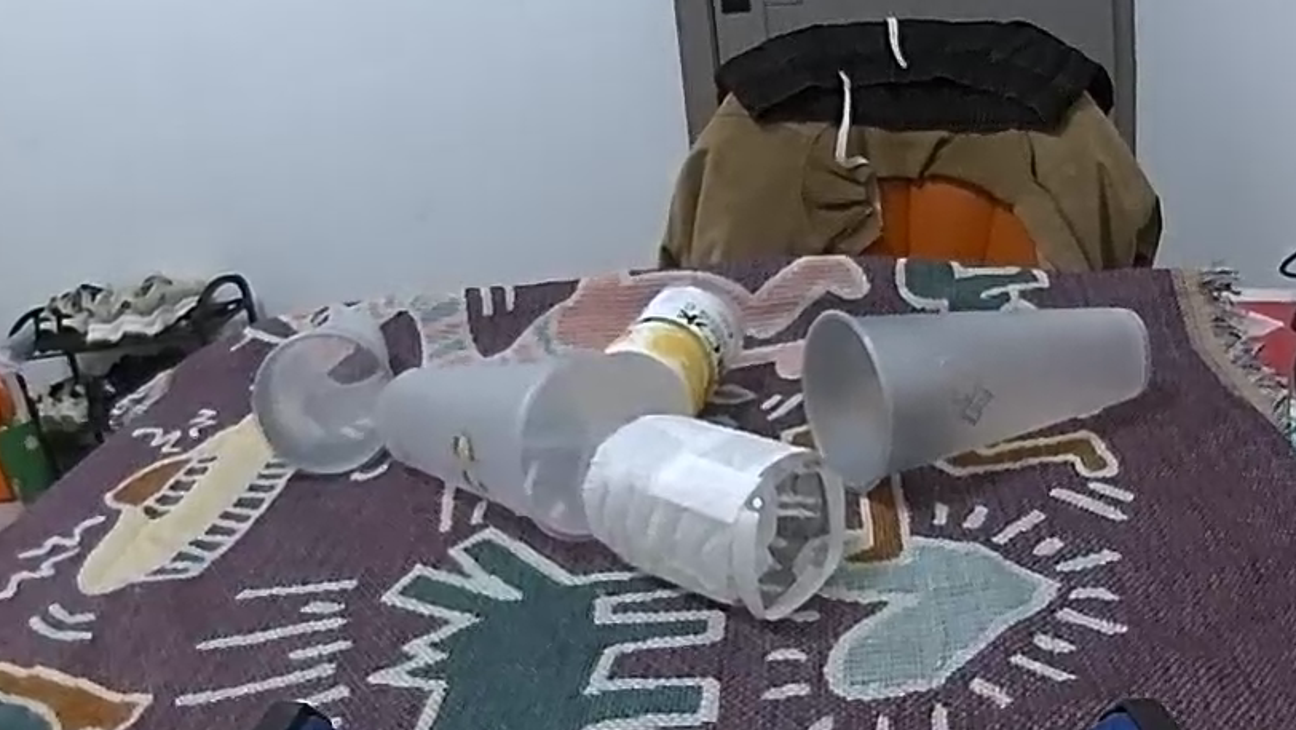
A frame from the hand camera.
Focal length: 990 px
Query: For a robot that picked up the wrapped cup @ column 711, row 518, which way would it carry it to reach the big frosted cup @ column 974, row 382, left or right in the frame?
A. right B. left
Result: A
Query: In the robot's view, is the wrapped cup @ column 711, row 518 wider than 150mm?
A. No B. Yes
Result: A
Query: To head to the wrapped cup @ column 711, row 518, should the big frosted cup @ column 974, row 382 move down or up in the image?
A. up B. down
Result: B
